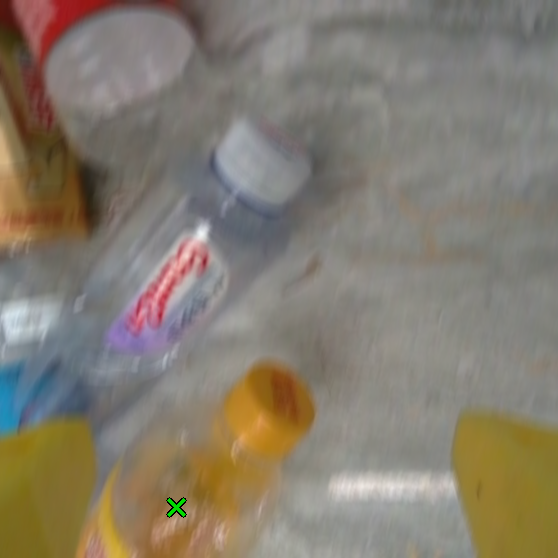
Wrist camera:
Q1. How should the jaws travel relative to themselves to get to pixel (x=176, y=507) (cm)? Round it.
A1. left 4 / down 10 / forward 6

